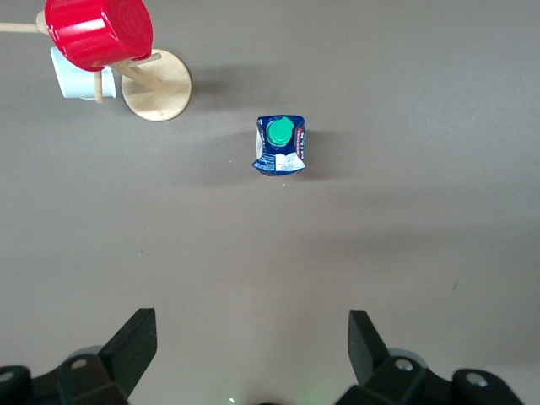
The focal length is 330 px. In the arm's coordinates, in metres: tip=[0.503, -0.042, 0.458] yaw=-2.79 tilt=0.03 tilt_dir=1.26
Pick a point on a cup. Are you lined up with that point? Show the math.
Cup: pixel (76, 82)
Going straight down, the gripper lands at: (272, 211)
Error right in the image ≈ -0.252 m
Error up in the image ≈ 0.199 m
Image right, in the arm's axes = (cos(yaw), sin(yaw)) = (cos(-2.79), sin(-2.79)) = (-0.939, -0.344)
Image up, in the arm's axes = (-sin(yaw), cos(yaw)) = (0.344, -0.939)
Move = error right * image right + error up * image up = -0.252 * (-0.939, -0.344) + 0.199 * (0.344, -0.939) = (0.305, -0.100) m
Target = tip + move = (0.503, -0.042) + (0.305, -0.100) = (0.808, -0.142) m
Length of the move = sqrt(0.305^2 + (-0.100)^2) = 0.321 m
Lined up (within 0.02 m)? 0.321 >= 0.02, so no
